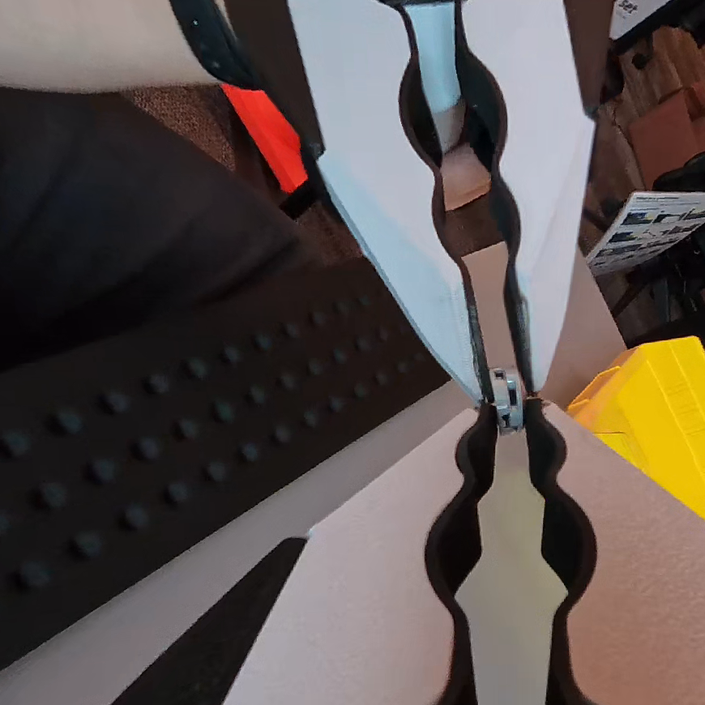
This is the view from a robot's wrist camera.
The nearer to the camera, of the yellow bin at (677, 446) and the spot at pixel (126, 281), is the spot at pixel (126, 281).
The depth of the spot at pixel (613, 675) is 6.4 centimetres.
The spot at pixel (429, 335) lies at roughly 15.0 centimetres from the camera.
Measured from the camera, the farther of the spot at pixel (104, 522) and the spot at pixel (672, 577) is the spot at pixel (104, 522).
